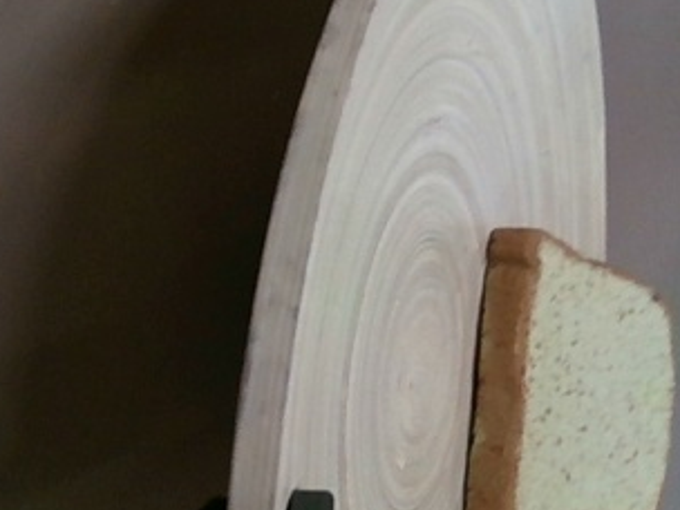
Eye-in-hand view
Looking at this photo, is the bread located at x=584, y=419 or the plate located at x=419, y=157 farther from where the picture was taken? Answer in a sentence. The bread is the more distant one.
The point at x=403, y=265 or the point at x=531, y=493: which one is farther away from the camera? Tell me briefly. Farther: the point at x=531, y=493
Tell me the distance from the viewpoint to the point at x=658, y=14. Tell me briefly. Roughly 460 mm from the viewpoint.
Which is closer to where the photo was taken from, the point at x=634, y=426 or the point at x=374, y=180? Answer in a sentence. Pretty sure it's the point at x=374, y=180.
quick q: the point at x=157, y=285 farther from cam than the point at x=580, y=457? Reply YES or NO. NO
